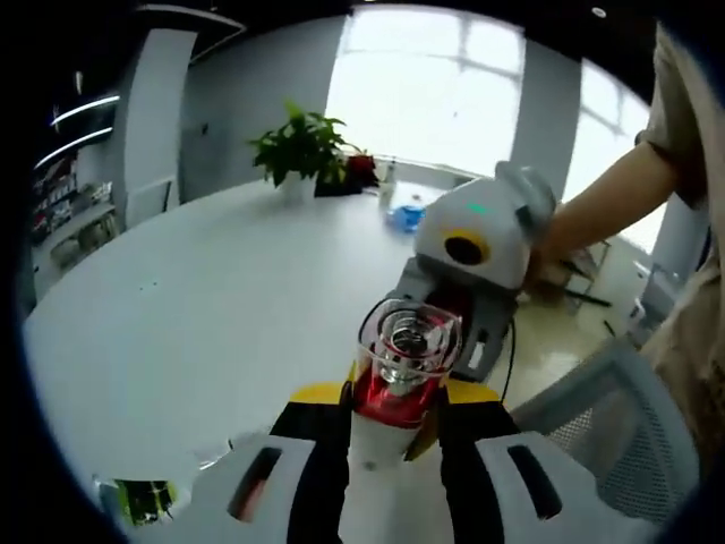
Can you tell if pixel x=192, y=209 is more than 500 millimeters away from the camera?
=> Yes.
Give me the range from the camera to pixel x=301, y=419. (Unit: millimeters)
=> Approx. 75 millimeters.
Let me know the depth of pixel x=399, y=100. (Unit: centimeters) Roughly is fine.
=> Approx. 169 centimeters.
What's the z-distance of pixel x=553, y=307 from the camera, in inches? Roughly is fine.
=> Approx. 75 inches.
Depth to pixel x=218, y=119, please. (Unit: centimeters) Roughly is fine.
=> Approx. 180 centimeters.
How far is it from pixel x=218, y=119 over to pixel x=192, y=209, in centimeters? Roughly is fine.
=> Approx. 224 centimeters.
